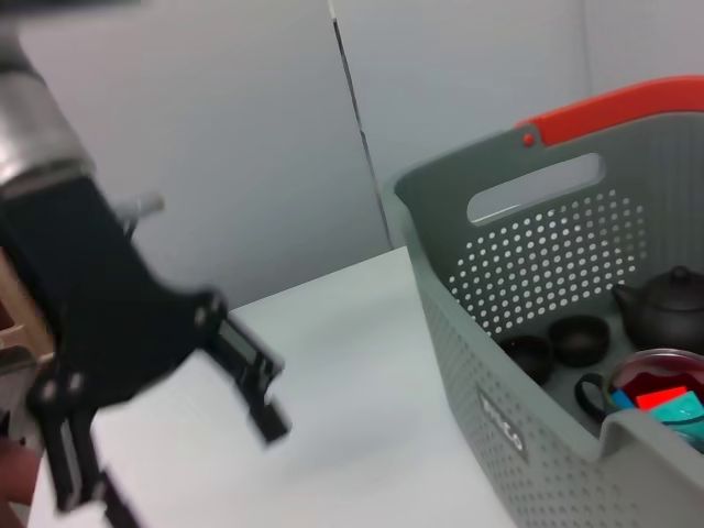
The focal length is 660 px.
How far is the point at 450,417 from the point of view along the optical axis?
51.3 cm

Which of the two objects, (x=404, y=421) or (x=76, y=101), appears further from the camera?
(x=76, y=101)

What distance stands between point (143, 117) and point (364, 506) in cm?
51.1

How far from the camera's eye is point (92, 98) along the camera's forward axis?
2.424 ft

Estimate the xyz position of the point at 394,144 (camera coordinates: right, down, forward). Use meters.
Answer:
(0.044, -0.152, 0.823)

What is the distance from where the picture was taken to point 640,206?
1.726ft

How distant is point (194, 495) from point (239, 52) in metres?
0.476

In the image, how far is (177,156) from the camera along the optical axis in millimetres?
784

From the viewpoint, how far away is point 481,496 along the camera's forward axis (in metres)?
0.440

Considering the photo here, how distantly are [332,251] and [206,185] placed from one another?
0.596ft

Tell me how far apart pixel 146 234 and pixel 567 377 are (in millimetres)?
531

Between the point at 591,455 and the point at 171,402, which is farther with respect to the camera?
the point at 171,402

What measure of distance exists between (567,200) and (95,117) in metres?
0.523

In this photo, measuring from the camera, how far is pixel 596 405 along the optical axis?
464mm

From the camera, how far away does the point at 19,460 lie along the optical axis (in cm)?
102.1

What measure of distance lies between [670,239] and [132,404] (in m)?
0.504

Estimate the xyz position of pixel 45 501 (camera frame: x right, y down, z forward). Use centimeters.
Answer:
(-25.9, 19.3, 55.6)

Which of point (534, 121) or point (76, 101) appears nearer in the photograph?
point (534, 121)

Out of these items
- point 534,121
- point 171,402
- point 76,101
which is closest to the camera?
point 534,121

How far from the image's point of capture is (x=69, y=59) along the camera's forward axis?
71.7 cm

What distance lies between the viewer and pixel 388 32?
30.06 inches

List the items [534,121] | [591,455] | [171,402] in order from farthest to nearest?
[171,402] → [534,121] → [591,455]

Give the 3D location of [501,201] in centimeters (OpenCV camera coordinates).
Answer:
(17.8, -8.2, 83.2)
